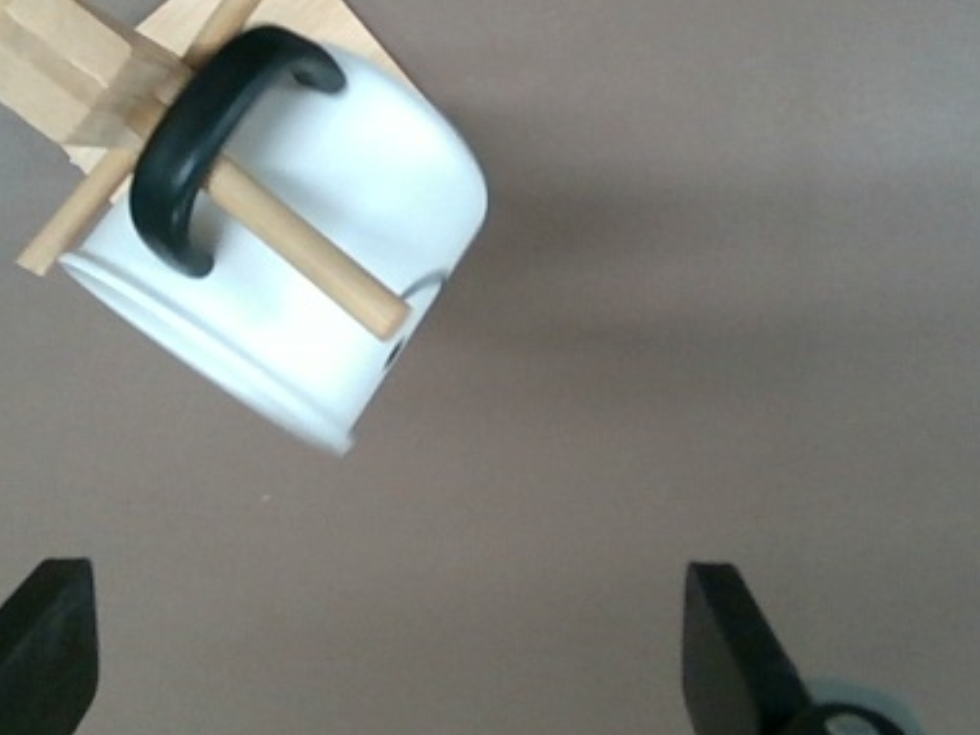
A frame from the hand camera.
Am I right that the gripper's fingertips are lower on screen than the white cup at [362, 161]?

Yes.

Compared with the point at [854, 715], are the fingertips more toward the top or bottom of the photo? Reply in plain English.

The fingertips are closer to the top edge than the point at [854, 715].

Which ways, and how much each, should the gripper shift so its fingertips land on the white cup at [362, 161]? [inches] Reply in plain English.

0.5in left, 2.9in up and 4.0in forward, relative to the hand.

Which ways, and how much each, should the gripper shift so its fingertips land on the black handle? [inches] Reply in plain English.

1.9in left, 3.0in up and 2.3in forward, relative to the hand.

